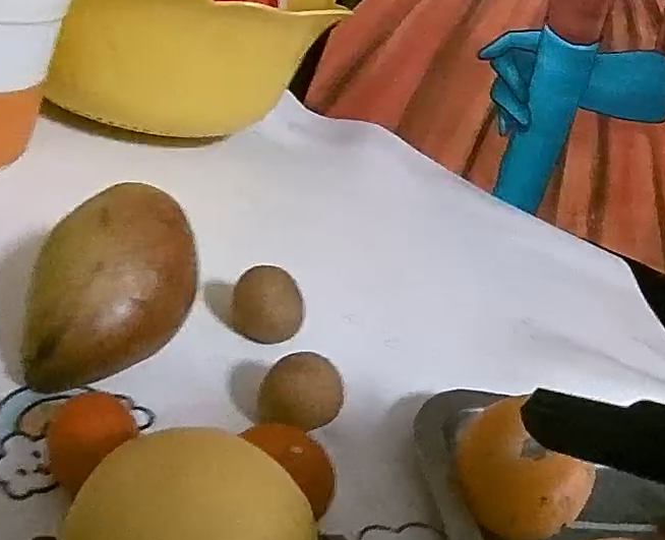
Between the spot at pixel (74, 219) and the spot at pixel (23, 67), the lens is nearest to the spot at pixel (74, 219).
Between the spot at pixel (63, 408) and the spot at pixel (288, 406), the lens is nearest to the spot at pixel (63, 408).
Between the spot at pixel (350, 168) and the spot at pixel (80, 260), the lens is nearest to the spot at pixel (80, 260).
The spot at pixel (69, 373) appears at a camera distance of 8 inches.
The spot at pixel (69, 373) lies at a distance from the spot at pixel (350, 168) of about 12 inches.
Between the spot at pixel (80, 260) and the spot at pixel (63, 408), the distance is 2 inches.
